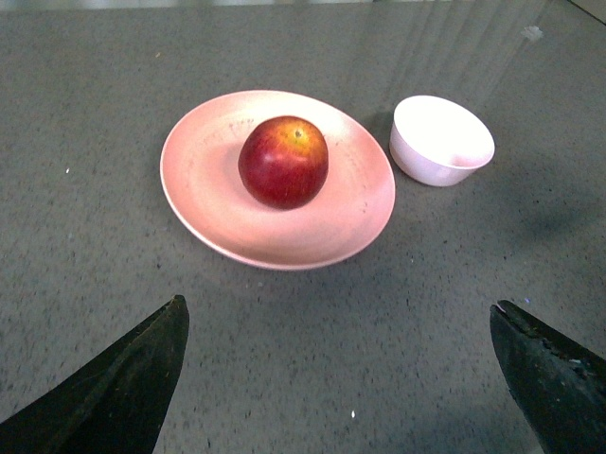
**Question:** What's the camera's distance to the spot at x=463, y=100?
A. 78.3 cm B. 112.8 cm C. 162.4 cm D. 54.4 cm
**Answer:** D. 54.4 cm

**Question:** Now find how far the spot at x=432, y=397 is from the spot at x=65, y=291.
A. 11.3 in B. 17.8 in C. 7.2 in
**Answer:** A. 11.3 in

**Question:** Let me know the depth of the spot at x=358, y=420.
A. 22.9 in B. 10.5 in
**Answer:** B. 10.5 in

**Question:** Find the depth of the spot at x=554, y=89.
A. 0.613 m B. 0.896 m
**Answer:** A. 0.613 m

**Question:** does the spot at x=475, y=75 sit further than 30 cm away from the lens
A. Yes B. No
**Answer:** A. Yes

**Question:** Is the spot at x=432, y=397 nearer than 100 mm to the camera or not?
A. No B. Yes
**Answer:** A. No

